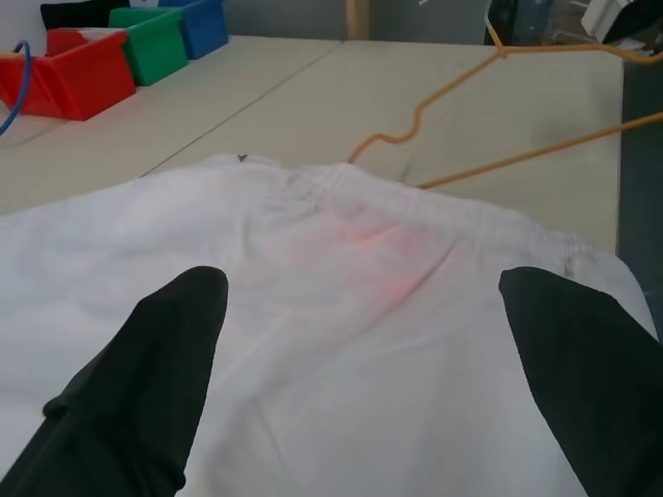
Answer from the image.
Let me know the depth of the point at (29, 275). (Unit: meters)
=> 0.26
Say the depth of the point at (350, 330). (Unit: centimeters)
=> 21
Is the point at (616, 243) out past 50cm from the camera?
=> No
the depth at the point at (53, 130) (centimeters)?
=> 49
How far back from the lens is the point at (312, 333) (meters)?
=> 0.21
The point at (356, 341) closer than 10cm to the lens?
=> No
